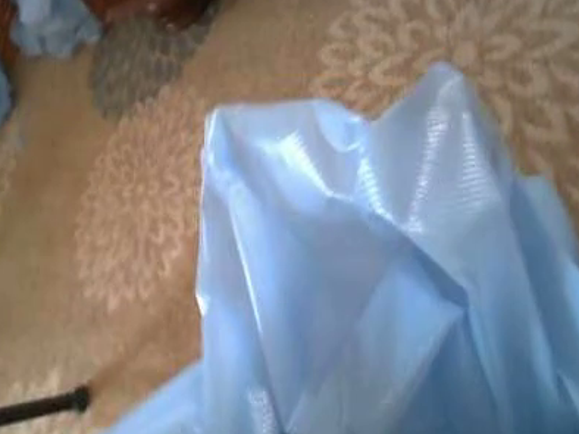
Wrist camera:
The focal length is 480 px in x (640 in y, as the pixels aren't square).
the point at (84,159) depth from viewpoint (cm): 96.4
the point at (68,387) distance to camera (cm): 75.3
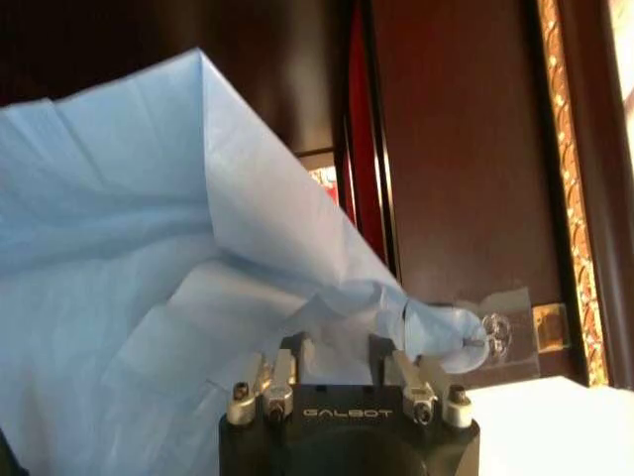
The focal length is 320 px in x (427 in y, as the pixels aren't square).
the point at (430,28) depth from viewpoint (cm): 26.5
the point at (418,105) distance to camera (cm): 26.2
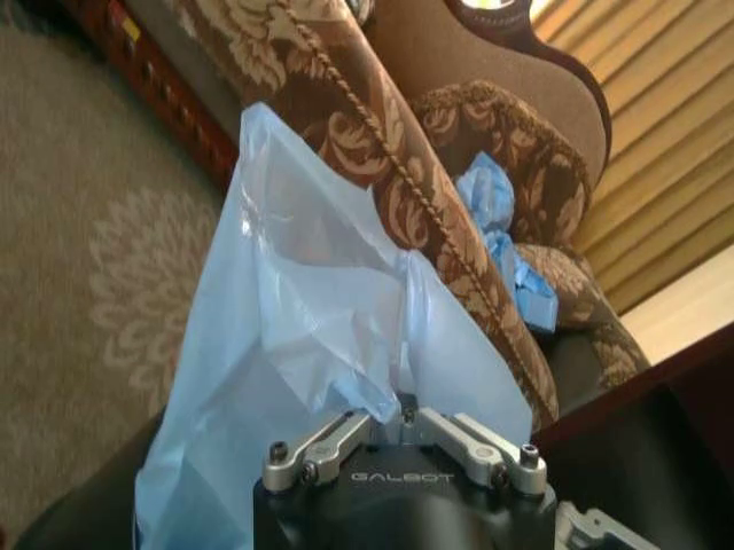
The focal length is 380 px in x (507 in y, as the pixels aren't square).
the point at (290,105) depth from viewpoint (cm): 68.4
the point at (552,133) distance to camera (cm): 148.4
